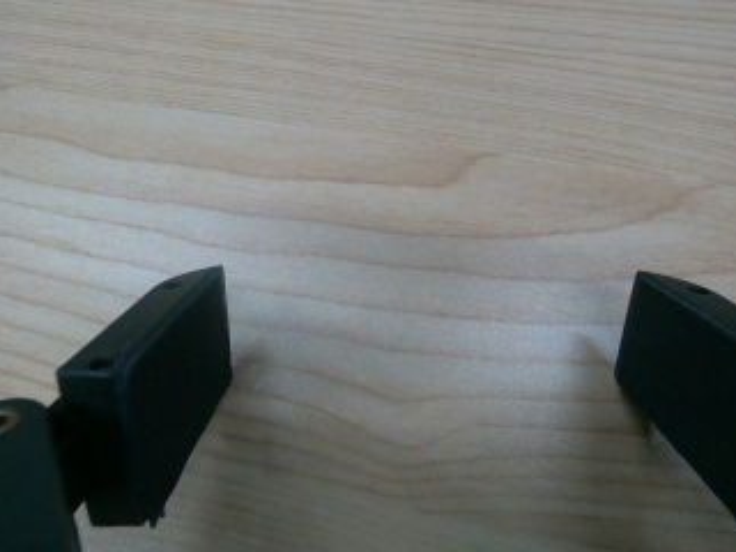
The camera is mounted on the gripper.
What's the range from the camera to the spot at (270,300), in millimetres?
112 millimetres
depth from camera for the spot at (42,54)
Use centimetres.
14.8 centimetres
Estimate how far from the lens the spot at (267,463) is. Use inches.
3.8 inches
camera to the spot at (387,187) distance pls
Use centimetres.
12.5 centimetres
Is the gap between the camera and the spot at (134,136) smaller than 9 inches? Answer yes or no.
Yes
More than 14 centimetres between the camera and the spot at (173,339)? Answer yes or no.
No
